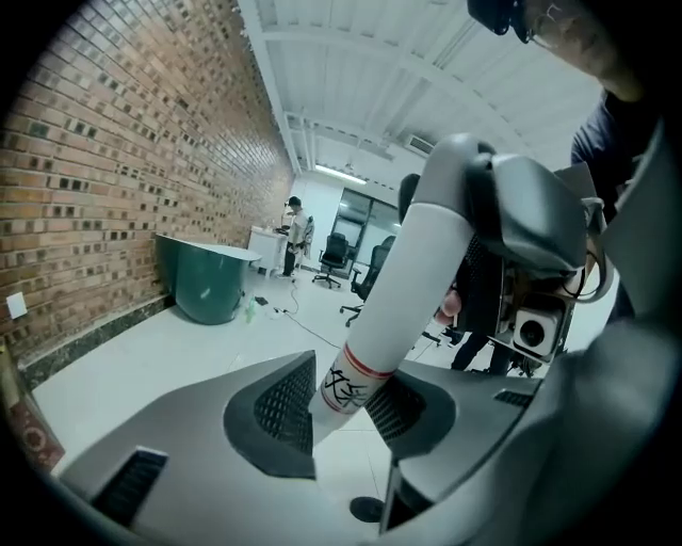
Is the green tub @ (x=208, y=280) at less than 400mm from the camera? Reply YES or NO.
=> NO.
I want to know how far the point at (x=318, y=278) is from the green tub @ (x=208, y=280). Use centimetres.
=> 272.9cm.
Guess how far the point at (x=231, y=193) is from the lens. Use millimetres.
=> 1567mm.
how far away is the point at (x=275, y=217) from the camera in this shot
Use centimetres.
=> 348.4cm.
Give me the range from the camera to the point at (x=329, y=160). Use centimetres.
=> 354.6cm.
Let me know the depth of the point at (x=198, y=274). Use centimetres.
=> 80.2cm.
